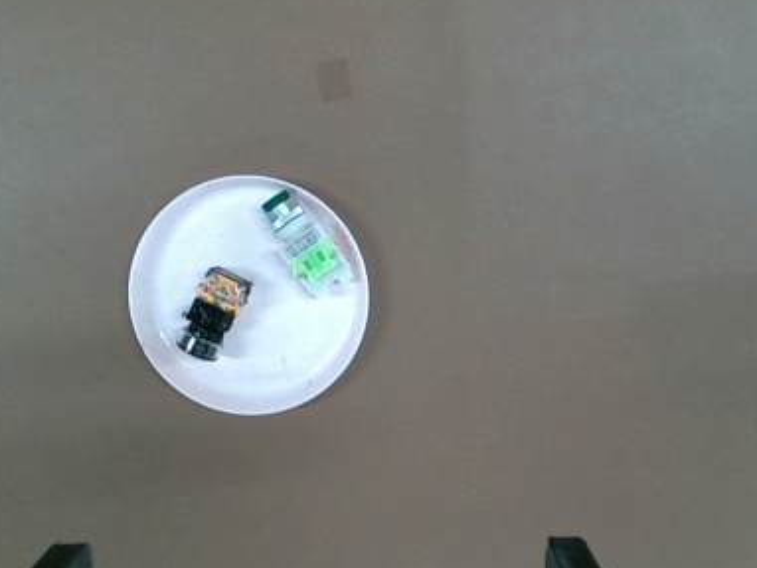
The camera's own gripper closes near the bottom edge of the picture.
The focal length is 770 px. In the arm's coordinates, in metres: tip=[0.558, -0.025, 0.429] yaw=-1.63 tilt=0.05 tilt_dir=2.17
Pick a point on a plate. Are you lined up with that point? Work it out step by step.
Plate: at (289, 347)
Going straight down, the gripper lands at: (379, 282)
Offset right in the image ~ -0.071 m
Offset up in the image ~ -0.050 m
Image right, in the arm's axes = (cos(yaw), sin(yaw)) = (cos(-1.63), sin(-1.63)) = (-0.059, -0.998)
Image up, in the arm's axes = (-sin(yaw), cos(yaw)) = (0.998, -0.059)
Move = offset right * image right + offset up * image up = -0.071 * (-0.059, -0.998) + (-0.050) * (0.998, -0.059) = (-0.046, 0.074) m
Goal = tip + move = (0.558, -0.025) + (-0.046, 0.074) = (0.512, 0.049) m
Length of the move = sqrt((-0.046)**2 + 0.074**2) = 0.087 m
Lined up (within 0.02 m)? 0.087 >= 0.02, so no
